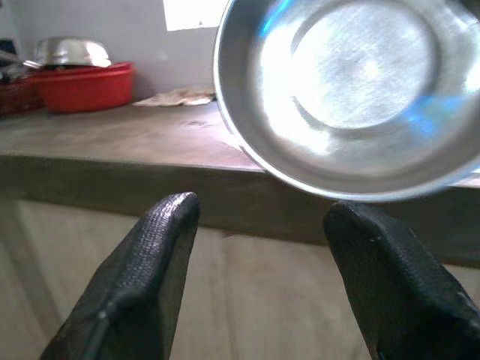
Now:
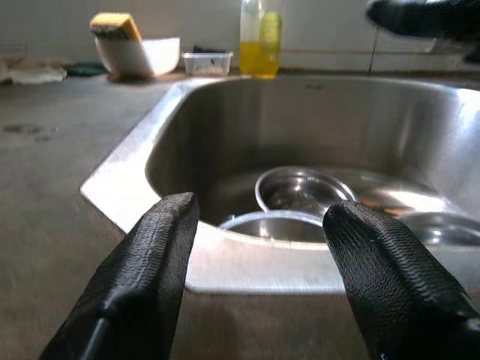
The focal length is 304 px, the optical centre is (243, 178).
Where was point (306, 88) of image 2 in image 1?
hidden
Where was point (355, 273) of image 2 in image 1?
on the gripper
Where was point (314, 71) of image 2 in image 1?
hidden
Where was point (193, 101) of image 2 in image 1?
hidden
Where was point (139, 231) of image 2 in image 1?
on the gripper
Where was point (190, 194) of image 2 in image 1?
on the gripper
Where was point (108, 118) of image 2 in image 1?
hidden
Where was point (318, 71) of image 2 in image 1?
hidden
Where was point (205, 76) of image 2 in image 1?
hidden
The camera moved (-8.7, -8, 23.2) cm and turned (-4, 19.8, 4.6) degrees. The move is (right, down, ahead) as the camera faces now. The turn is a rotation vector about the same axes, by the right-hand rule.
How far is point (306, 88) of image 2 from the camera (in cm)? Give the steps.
In image 1: hidden, so can't triangulate
Depth by eye: about 54.1 cm
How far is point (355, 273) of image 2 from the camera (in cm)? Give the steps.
In image 1: it moves with the camera, so can't triangulate
Depth by eye: about 8.4 cm
